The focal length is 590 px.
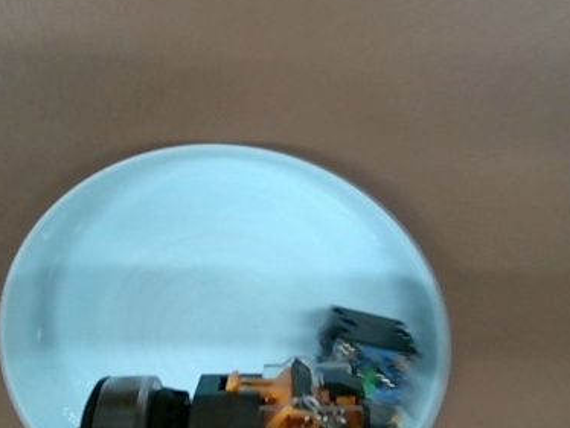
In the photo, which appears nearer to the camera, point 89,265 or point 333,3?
point 333,3

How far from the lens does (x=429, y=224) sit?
0.241 m

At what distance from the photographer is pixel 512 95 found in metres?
0.224

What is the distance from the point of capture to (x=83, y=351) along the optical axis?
25.6 centimetres

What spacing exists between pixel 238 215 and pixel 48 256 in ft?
0.259

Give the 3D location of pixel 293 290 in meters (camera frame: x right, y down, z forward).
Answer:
(0.003, 0.032, 0.247)

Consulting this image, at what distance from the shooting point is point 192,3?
214 millimetres

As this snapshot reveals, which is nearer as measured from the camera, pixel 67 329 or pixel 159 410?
pixel 159 410

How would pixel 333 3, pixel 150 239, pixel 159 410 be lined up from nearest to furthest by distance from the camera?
pixel 159 410 < pixel 333 3 < pixel 150 239

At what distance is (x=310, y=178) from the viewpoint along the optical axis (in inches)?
8.89

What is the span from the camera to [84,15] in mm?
215

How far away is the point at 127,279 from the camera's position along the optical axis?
24.5cm

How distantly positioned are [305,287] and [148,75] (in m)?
0.105

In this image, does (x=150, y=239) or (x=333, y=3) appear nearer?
(x=333, y=3)

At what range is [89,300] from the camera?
9.76 inches

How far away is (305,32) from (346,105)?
0.031 meters

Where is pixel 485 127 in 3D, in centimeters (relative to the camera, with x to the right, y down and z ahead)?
(7.6, -3.3, 22.8)

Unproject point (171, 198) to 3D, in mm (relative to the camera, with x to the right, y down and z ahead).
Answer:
(-45, -6, 233)

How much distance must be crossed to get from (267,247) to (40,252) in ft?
0.296

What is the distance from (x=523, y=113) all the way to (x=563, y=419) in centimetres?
14.5

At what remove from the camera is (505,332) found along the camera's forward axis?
25.7 centimetres

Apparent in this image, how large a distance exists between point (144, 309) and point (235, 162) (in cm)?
7.7

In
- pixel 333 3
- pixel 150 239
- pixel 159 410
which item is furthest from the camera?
pixel 150 239
